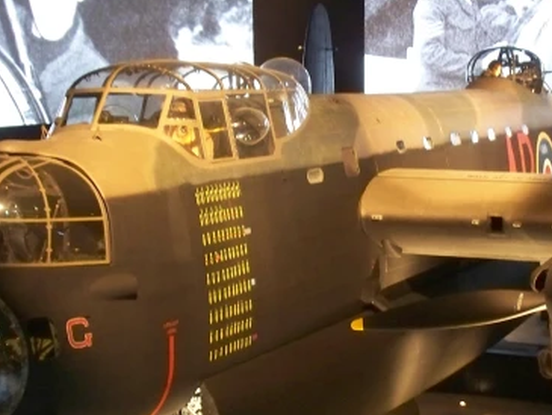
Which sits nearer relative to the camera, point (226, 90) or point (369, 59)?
point (226, 90)

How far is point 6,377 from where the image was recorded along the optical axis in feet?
22.7

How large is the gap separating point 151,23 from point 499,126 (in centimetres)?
972

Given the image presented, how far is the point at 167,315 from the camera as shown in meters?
7.36

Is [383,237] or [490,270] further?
[490,270]

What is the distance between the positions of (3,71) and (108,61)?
6.78 ft

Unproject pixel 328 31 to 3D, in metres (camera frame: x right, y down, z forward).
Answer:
(1.16, -3.86, 22.91)

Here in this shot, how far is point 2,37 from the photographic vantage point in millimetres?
18963

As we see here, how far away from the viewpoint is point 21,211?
6987 mm

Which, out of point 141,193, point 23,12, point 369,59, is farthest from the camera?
point 369,59

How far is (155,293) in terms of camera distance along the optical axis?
7271mm

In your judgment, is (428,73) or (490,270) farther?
(428,73)

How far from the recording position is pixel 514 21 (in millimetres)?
21263

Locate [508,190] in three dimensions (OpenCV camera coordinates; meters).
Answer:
(2.08, -0.16, 9.28)

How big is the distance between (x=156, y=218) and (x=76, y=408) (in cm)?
139

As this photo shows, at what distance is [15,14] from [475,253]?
1257cm

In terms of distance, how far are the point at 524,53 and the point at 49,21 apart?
357 inches

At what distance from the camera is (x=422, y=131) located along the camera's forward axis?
36.3 ft

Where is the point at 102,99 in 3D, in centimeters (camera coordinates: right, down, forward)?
(-133, -83, 807)

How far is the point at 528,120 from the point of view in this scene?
1378 centimetres

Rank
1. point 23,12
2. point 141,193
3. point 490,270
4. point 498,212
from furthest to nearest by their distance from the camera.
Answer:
point 23,12
point 490,270
point 498,212
point 141,193

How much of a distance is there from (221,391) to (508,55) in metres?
8.98

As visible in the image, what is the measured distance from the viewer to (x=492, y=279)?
11.7m
